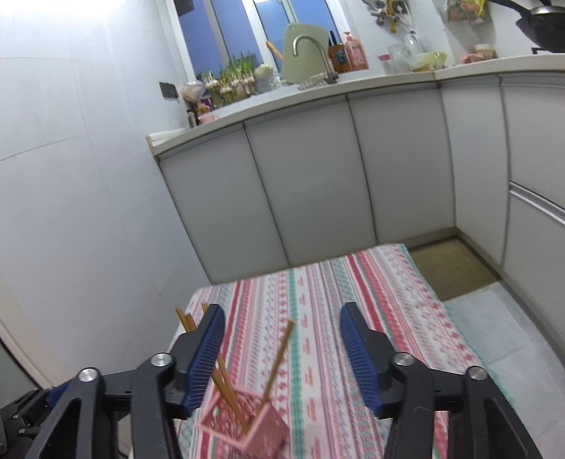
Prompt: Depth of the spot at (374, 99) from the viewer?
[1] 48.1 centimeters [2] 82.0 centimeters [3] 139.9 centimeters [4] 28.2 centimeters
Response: [2]

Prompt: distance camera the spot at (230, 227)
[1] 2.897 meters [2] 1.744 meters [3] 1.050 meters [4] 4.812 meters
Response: [3]

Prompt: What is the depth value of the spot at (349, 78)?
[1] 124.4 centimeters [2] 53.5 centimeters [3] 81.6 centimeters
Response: [1]

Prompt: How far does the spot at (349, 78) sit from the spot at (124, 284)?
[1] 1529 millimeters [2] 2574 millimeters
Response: [1]

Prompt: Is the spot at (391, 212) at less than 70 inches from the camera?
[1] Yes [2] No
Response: [1]

